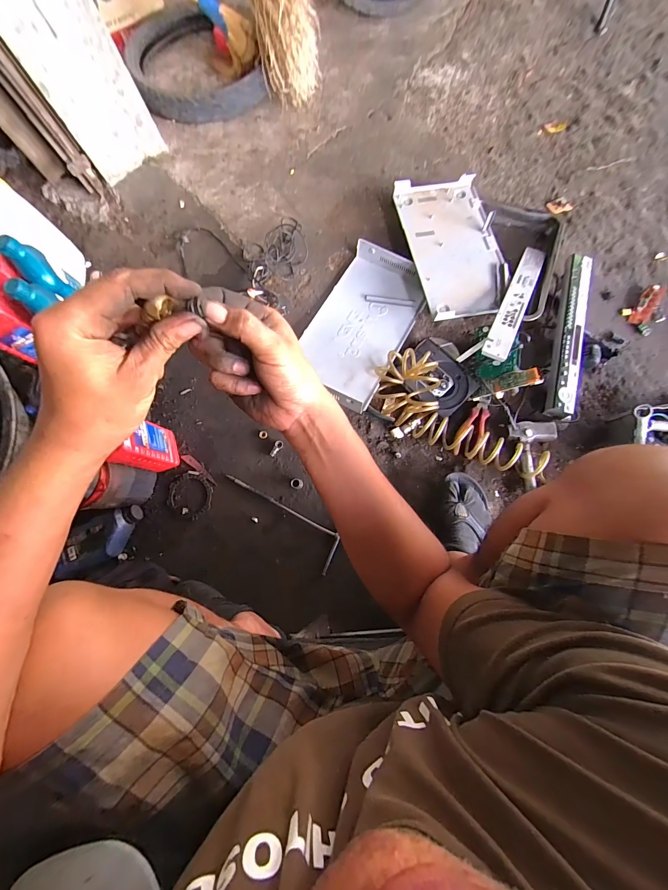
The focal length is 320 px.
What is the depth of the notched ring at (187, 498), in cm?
81.0
